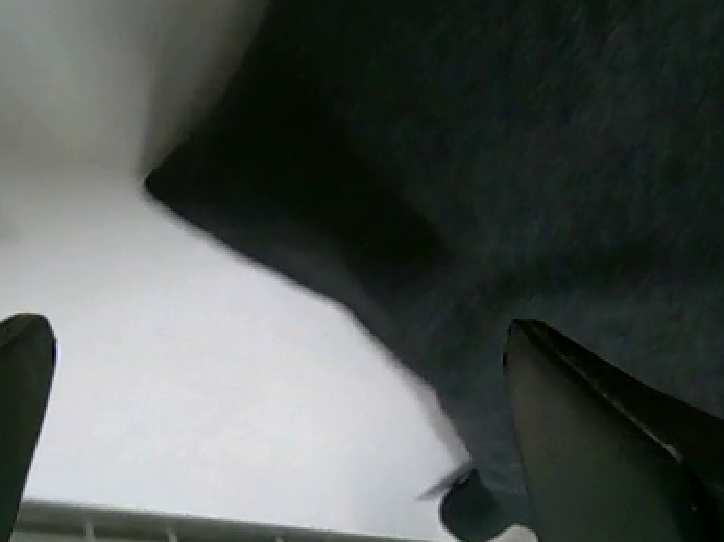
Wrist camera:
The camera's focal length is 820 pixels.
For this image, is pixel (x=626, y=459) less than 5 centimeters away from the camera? no
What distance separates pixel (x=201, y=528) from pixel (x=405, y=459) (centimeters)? 10 centimeters
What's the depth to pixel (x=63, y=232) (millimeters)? 166 millimeters
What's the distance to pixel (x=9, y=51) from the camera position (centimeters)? 13 centimeters
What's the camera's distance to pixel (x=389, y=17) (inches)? 5 inches
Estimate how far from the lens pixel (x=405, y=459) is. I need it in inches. 15 inches
